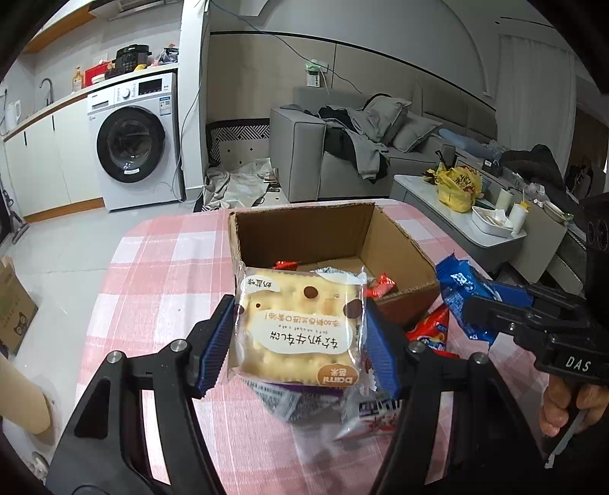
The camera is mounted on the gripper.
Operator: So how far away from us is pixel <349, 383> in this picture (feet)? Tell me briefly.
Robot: The camera's distance to pixel <349, 383> comes out to 0.3 feet.
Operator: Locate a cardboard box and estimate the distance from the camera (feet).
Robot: <399, 244>, 1.2 feet
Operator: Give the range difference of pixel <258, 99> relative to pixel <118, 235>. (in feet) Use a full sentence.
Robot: Compared with pixel <118, 235>, pixel <258, 99> is farther from the lens by 2.1 feet.
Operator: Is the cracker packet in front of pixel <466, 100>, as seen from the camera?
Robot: yes
